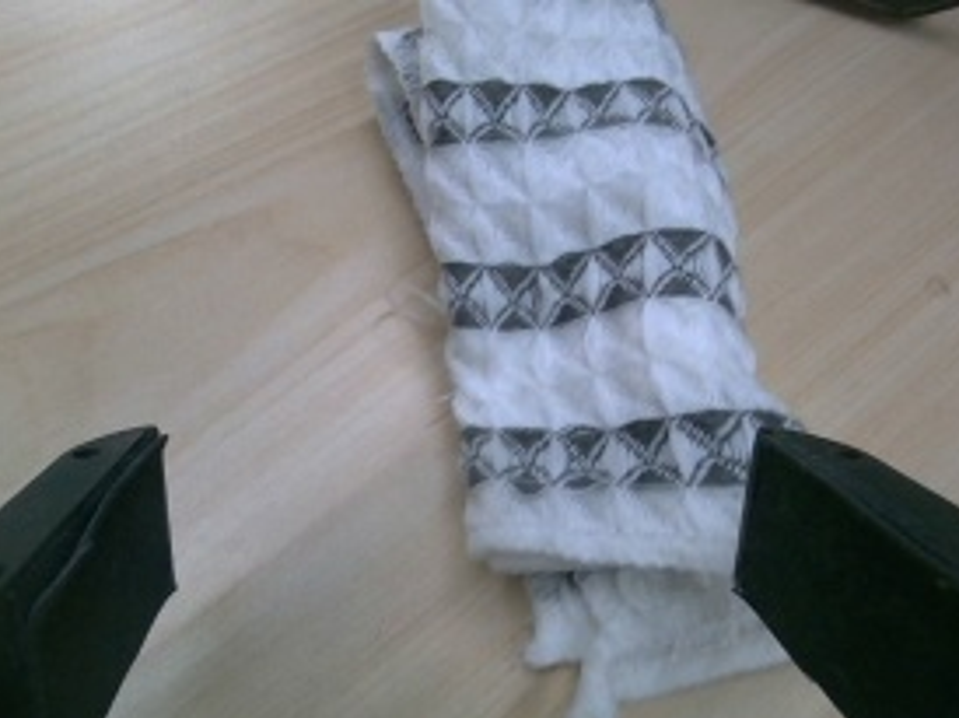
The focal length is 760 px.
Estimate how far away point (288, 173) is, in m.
0.175
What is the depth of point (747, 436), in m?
0.131
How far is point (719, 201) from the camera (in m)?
0.148
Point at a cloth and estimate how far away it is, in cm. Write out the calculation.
Pixel: (589, 330)
Edges: (459, 424), (755, 372)
Size in the image = √((755 − 459)² + (424 − 372)²) = 301 px
Real size ≈ 5.4 cm
Depth = focal length × real size / size in the image = 760 × 5.4 / 301 = 13.6 cm
